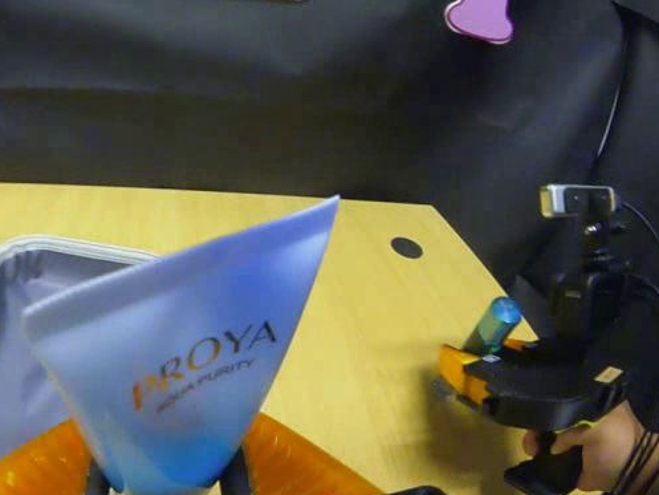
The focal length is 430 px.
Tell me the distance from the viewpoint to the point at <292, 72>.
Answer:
54.1 cm.
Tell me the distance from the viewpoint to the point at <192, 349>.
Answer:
6.9 cm.
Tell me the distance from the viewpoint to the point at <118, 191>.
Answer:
56.7 cm.
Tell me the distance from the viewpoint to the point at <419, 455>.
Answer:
36.6 cm.
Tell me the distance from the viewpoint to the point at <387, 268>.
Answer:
59.7 cm.
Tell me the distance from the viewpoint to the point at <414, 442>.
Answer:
37.8 cm.
